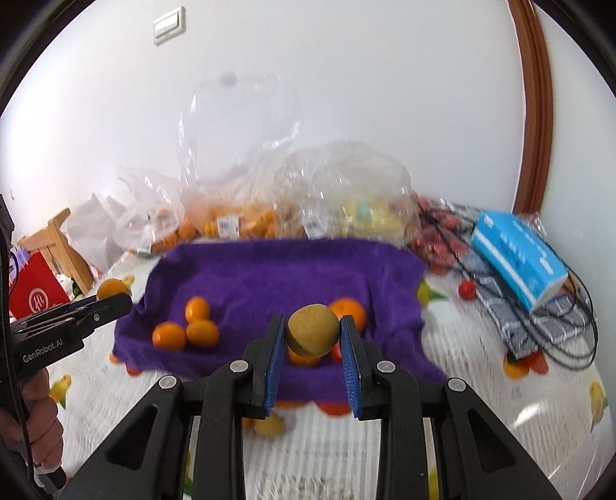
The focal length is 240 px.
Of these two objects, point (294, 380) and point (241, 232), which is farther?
point (241, 232)

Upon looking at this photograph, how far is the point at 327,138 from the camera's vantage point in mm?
418

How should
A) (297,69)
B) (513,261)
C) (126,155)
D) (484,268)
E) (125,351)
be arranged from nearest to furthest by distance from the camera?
(125,351) → (513,261) → (484,268) → (297,69) → (126,155)

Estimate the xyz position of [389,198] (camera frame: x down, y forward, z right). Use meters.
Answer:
(-0.080, 0.280, 0.096)

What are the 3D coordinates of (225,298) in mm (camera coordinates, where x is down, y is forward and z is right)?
(48, 298, -117)

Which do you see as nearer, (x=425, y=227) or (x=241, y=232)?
(x=425, y=227)

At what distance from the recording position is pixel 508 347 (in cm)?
18.7

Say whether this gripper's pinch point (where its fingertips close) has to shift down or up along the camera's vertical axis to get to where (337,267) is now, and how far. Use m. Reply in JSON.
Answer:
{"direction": "up", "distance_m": 0.029}

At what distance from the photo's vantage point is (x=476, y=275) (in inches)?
10.47

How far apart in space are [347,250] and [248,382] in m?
0.275

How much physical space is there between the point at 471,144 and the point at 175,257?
0.603 m

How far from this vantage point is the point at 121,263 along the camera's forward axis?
1.334 feet

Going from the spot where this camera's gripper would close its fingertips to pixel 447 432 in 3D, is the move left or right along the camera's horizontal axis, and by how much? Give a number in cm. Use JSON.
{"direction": "right", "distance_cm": 3.9}

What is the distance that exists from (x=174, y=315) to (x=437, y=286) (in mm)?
355

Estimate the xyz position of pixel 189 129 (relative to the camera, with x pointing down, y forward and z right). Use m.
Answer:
(-0.158, 0.222, -0.147)

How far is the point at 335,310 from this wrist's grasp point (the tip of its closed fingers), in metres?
0.106

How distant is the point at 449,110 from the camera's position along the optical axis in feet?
1.120

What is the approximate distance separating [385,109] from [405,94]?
0.055 metres

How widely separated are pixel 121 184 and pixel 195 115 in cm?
49.6

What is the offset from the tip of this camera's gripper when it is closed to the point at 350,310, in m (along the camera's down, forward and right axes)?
(0.011, 0.098, 0.036)

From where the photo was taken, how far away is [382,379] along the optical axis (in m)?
0.071

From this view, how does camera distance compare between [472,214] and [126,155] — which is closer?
[472,214]

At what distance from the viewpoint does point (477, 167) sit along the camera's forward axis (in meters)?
0.398

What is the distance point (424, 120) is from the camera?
1.203 ft

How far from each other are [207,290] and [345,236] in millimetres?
216

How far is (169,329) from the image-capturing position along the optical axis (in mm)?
219

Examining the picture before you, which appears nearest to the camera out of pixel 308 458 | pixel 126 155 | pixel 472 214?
pixel 308 458
